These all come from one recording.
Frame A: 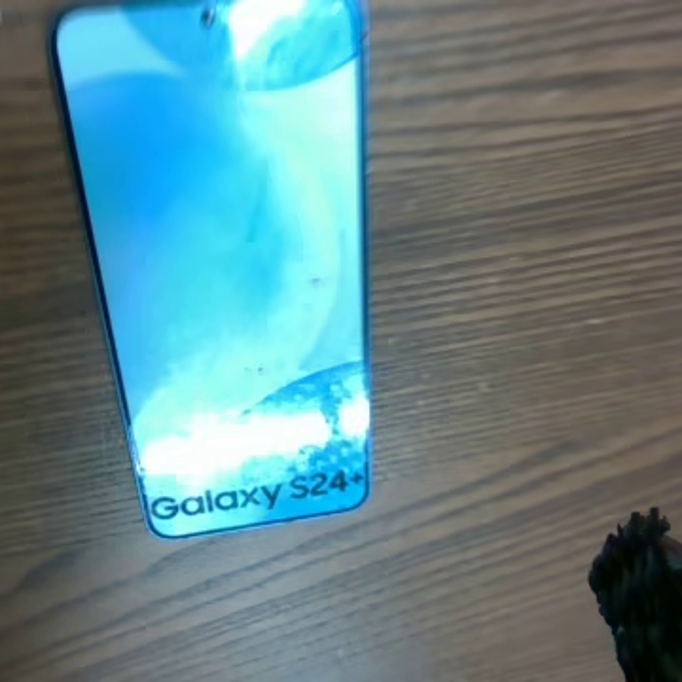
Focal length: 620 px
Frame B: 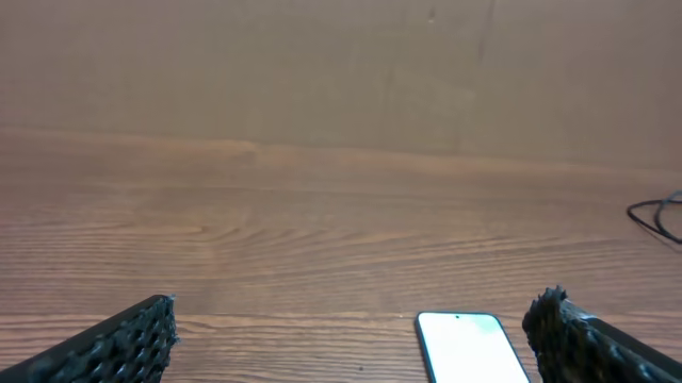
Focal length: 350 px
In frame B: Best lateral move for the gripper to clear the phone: left.
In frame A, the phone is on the left.
